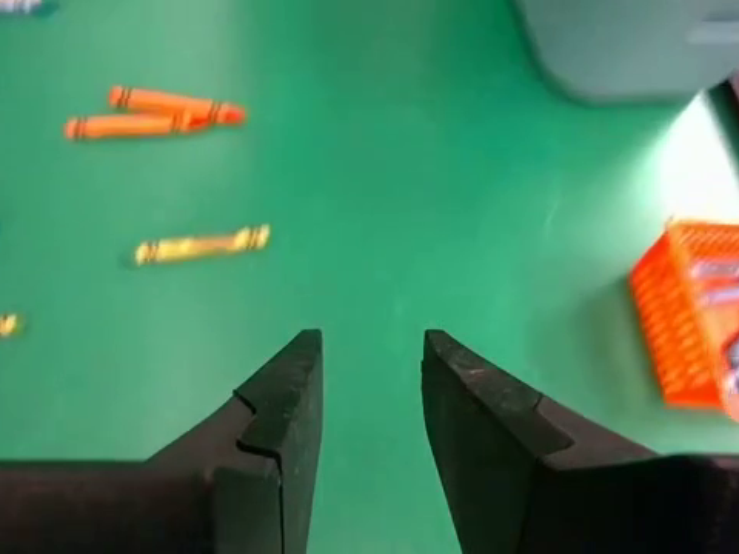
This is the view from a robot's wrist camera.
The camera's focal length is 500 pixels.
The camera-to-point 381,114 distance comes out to 36.1 cm.
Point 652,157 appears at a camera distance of 38.7 cm.
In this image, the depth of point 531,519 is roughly 6.4 cm.
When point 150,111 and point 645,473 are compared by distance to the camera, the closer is point 645,473.
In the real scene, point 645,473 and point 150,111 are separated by 35.7 cm, point to point.
